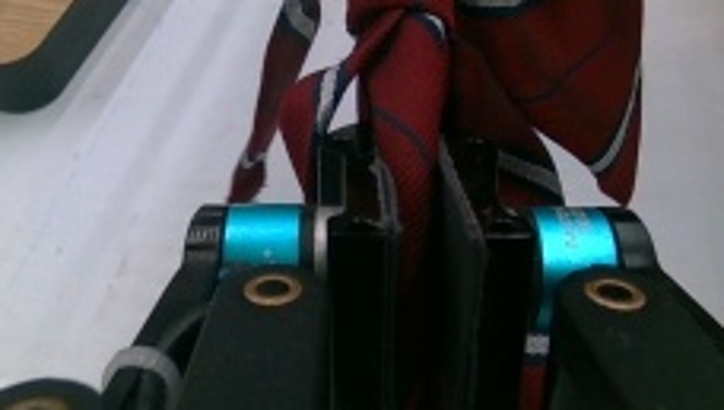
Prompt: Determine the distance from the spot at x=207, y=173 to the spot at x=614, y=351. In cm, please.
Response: 24.4 cm

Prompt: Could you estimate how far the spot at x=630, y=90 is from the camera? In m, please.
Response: 0.127 m

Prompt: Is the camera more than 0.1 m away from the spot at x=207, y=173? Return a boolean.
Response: true

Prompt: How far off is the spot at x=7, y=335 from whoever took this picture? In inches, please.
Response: 9.6 in

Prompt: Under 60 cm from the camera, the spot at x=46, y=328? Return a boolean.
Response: true

